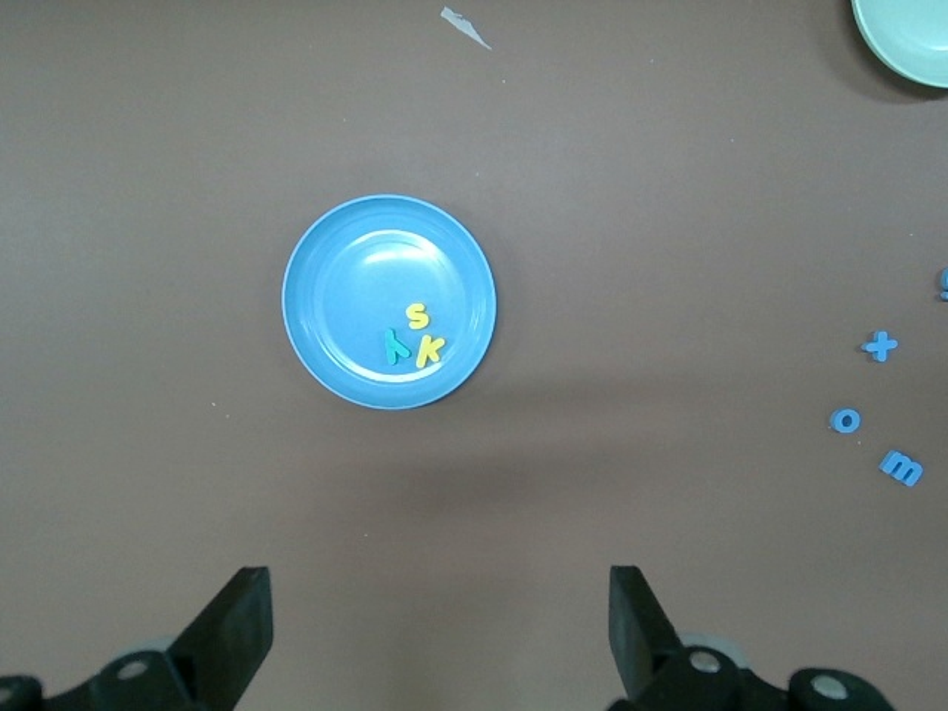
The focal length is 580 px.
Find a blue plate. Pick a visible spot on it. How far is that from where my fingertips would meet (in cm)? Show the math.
Where the fingertips would meet: at (442, 579), depth ≈ 16.4 cm
Blue plate: at (348, 296), depth ≈ 54.4 cm
Forward = object depth − fingertip depth = 54.4 − 16.4 = 38.0 cm
Right of the fingertips ≈ -11.3 cm
Down from the fingertips ≈ -12.4 cm
Distance = √(forward² + right² + down²) = √(38.0² + (-11.3)² + (-12.4)²) = 41.5 cm
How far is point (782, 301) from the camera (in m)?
0.545
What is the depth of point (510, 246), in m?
0.541
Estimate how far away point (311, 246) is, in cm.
52.8
